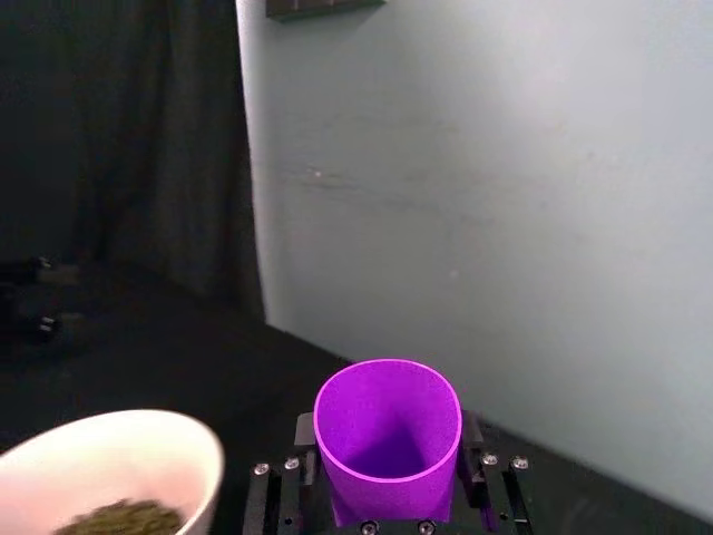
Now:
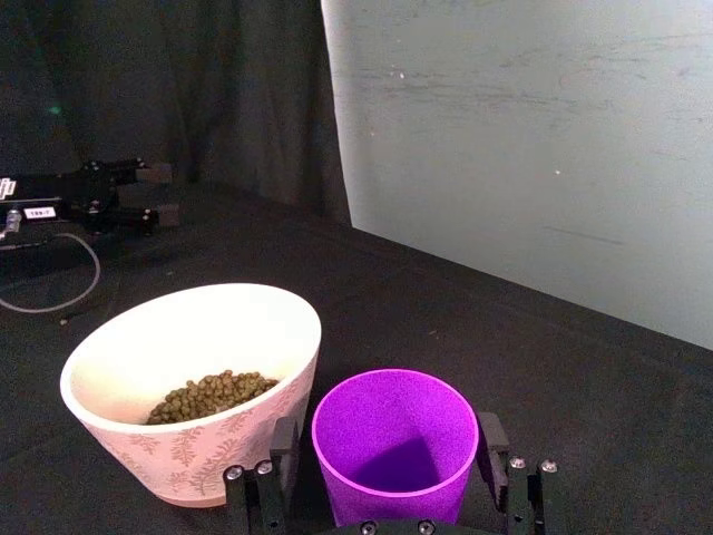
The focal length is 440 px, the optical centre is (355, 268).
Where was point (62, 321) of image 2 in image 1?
out of view
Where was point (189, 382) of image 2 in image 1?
[77, 517]
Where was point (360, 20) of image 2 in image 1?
[281, 121]
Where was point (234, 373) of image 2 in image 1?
[129, 503]
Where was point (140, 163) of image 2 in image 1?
[42, 261]
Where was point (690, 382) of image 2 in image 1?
[554, 489]
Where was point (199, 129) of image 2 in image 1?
[112, 209]
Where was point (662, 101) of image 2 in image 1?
[533, 223]
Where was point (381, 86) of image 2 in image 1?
[299, 180]
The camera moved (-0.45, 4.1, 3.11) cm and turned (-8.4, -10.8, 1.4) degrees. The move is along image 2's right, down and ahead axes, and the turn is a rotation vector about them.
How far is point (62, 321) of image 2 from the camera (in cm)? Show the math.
Match in image 1: out of view, so can't triangulate
Depth ≈ 41.2 cm
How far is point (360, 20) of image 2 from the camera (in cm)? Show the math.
Match in image 1: (281, 121)
Lens distortion: small
Corrected for the turn = (281, 121) rotated by (8.4, 10.8, -1.4) degrees = (358, 49)
Shift in y = 49 - 20 = 29 px
Pixels from centre = 49 - 268 = -219 px
Depth = (focal length · move down - pixels from centre · move ahead) / shift = (440 · 4.1 - (-219) · 3.11) / 29 = (1804 - (-681.09)) / 29 = 2485.09 / 29 = 85.7 cm
